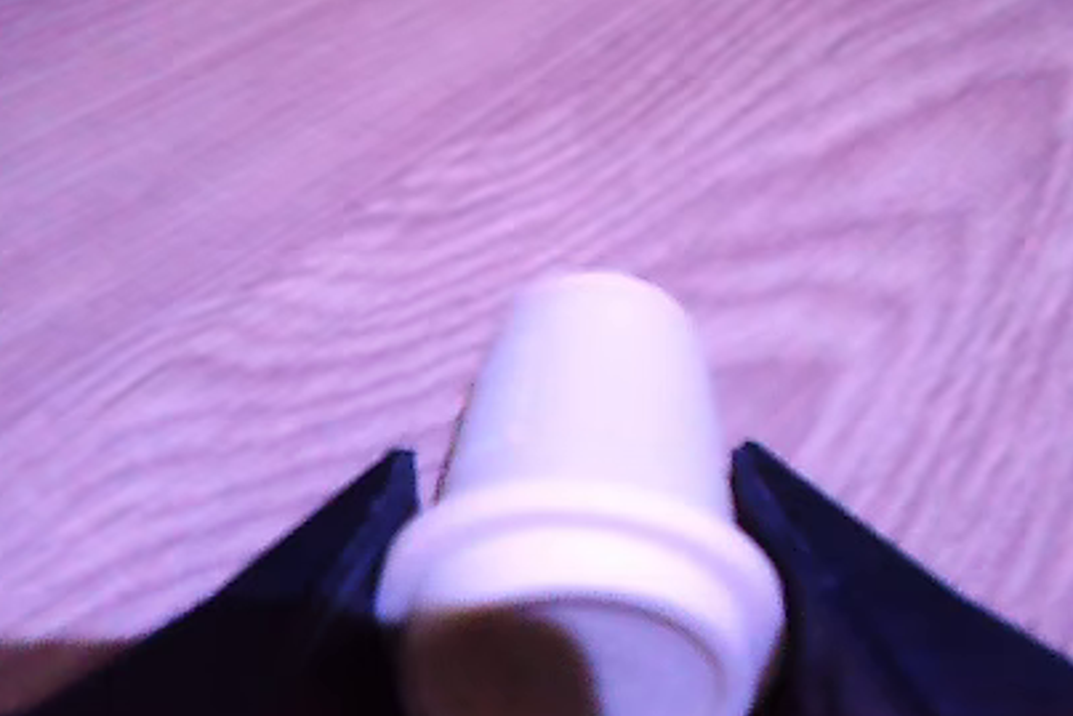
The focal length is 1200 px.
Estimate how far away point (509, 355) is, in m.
0.12
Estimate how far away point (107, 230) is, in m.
0.16
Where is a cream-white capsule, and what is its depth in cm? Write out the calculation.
Location: (584, 533)
Edges: (376, 604), (727, 485)
Size in pixels = √((727 − 376)² + (604 − 485)²) = 371 px
Real size ≈ 3.2 cm
Depth = focal length × real size / size in pixels = 1200 × 3.2 / 371 = 10.4 cm
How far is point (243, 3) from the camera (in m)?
0.20
